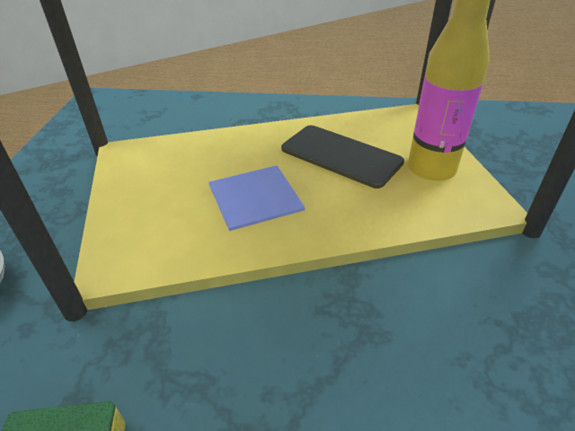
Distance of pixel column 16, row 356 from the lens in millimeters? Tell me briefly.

Pixel column 16, row 356 sits about 378 millimetres away.

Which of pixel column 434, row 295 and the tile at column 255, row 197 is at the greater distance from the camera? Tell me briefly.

The tile at column 255, row 197 is the more distant one.

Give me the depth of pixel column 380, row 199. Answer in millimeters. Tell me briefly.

Estimated at 502 millimetres.

